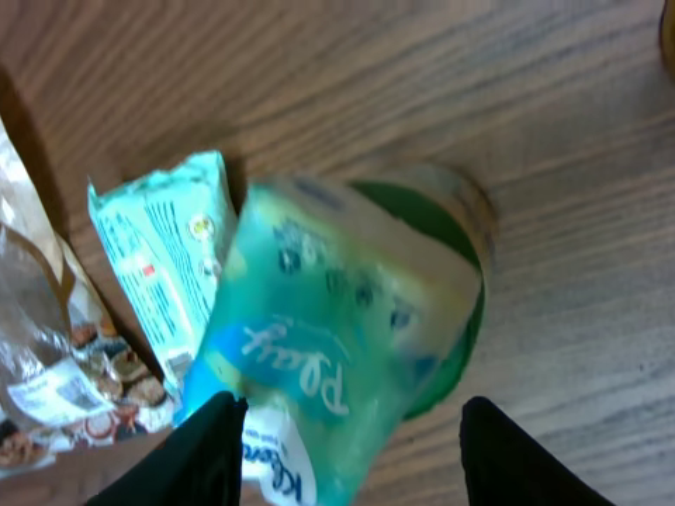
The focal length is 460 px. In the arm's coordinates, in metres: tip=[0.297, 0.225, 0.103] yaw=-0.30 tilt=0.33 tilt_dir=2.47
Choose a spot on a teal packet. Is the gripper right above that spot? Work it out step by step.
Teal packet: at (348, 295)
Going straight down, the gripper lands at: (363, 417)
Gap right in the image ≈ -0.003 m
Gap up in the image ≈ 0.027 m
Image right, in the arm's axes = (cos(yaw), sin(yaw)) = (cos(-0.30), sin(-0.30)) = (0.955, -0.296)
Image up, in the arm's axes = (-sin(yaw), cos(yaw)) = (0.296, 0.955)
Move = gap right * image right + gap up * image up = -0.003 * (0.955, -0.296) + 0.027 * (0.296, 0.955) = (0.005, 0.027) m
New position = tip + move = (0.297, 0.225) + (0.005, 0.027) = (0.302, 0.252) m
Length of the move = sqrt(0.005^2 + 0.027^2) = 0.027 m
Lined up (within 0.02 m)? 0.027 >= 0.02, so no
